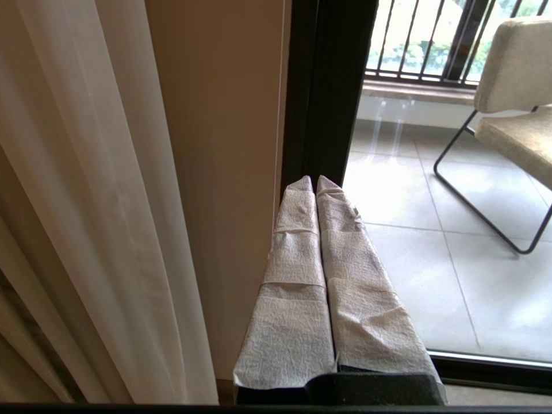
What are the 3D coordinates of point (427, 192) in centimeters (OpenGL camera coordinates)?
(76.6, 6.7, -186.5)

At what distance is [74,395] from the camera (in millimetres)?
737

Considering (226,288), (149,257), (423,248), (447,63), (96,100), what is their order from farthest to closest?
(447,63) → (423,248) → (226,288) → (149,257) → (96,100)

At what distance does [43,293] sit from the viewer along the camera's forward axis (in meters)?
0.557

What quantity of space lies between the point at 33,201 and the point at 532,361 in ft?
4.881

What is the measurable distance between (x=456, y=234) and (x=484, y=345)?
538mm

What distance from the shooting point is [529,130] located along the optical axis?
1636mm

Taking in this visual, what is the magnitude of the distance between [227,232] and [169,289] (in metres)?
0.140

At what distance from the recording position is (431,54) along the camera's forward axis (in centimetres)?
204.5

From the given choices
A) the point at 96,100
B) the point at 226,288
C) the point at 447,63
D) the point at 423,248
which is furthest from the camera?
the point at 447,63

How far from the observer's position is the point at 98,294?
0.529 meters

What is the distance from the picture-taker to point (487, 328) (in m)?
1.335

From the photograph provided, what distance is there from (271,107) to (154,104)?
150 mm

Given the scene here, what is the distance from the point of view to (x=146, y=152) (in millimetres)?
449

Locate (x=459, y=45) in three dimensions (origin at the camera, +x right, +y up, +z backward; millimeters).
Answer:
(993, 870, -2009)

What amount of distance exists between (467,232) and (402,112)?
0.825 m

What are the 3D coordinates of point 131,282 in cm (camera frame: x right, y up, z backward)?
(-21.3, -11.4, -55.1)

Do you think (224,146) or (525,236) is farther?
(525,236)

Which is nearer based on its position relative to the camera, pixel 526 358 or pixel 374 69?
pixel 526 358

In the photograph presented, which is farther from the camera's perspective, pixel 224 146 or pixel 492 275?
pixel 492 275

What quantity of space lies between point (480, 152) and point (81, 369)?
207.1 centimetres

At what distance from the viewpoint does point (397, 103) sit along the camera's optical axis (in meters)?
2.125

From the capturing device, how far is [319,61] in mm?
583
